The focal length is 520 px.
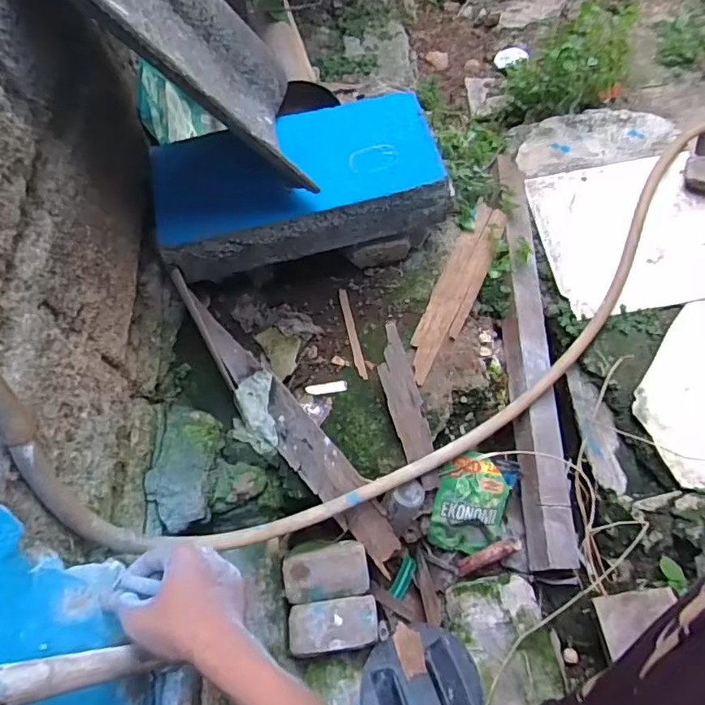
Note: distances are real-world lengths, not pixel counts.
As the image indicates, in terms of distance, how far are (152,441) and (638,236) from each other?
777 mm

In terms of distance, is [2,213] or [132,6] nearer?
[2,213]

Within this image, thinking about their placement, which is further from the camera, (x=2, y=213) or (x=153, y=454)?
(x=153, y=454)

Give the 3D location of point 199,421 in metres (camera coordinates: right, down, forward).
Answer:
(-0.197, 0.089, 0.687)

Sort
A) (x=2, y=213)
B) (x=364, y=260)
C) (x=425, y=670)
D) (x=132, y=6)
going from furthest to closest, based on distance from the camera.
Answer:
(x=364, y=260)
(x=425, y=670)
(x=132, y=6)
(x=2, y=213)

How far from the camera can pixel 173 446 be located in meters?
0.67

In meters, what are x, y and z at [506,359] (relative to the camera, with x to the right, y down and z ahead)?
(0.237, 0.010, 0.794)

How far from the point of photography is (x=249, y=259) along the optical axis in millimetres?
739

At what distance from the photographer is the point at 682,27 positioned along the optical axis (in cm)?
109.1

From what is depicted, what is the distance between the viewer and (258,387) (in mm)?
741

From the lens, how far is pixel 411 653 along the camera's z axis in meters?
0.64

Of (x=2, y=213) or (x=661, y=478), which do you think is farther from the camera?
(x=661, y=478)

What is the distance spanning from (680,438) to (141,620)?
874 millimetres

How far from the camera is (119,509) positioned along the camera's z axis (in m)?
0.58

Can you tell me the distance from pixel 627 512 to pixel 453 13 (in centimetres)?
117.2

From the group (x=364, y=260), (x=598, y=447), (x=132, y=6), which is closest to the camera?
(x=132, y=6)

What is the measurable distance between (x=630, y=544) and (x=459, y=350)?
32.3 cm

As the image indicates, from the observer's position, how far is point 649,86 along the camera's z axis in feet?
3.48

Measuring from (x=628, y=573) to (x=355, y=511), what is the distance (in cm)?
35.1

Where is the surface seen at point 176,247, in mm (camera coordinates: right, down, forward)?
(-231, -138, 690)

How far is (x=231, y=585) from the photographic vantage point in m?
0.46

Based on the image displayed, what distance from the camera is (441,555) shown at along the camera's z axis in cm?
76.9

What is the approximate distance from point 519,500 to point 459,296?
308 mm
